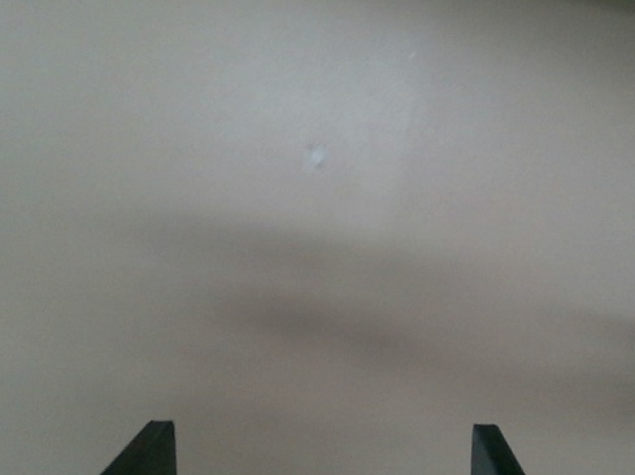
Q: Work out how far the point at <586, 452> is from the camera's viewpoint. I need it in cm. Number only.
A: 58.1
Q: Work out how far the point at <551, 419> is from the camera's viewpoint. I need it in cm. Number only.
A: 57.5
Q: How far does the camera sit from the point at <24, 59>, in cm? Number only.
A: 52.8
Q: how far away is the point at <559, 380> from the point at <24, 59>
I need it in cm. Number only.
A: 67.6
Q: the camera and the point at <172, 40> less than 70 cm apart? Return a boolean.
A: True
